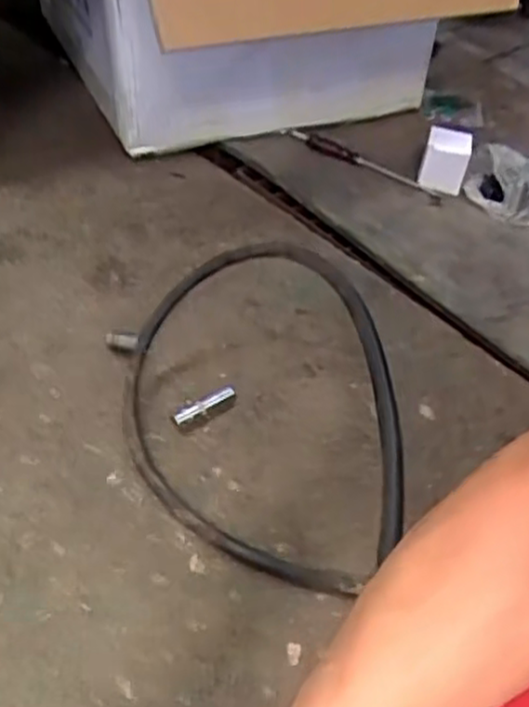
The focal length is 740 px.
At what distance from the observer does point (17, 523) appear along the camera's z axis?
0.754 metres

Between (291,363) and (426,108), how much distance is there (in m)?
0.679

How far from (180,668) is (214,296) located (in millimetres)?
472

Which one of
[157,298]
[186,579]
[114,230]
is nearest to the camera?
[186,579]

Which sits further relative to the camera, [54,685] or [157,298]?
[157,298]

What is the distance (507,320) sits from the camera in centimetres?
99.8

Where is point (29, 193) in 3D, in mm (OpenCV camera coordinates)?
(-362, -245, 1136)

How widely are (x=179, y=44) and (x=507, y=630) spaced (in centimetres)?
80.8

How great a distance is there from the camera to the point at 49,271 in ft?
3.314

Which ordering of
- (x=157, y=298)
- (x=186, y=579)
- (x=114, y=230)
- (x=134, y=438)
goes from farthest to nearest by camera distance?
(x=114, y=230), (x=157, y=298), (x=134, y=438), (x=186, y=579)

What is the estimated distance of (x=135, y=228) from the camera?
1.113 metres

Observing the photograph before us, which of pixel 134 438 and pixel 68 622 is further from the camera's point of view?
pixel 134 438

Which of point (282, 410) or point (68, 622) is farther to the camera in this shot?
point (282, 410)

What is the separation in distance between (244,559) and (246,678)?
0.112 metres

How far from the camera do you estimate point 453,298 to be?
1038 millimetres

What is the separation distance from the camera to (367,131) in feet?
4.228

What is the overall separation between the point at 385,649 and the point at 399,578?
0.034m

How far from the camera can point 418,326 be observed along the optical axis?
998 mm

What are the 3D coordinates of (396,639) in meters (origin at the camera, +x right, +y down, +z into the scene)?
(0.061, 0.132, 0.341)

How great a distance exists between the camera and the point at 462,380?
0.933m

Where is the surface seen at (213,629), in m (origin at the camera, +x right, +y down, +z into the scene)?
(-0.048, 0.257, 0.690)

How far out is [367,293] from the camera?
103.2cm

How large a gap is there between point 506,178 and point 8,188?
0.768m
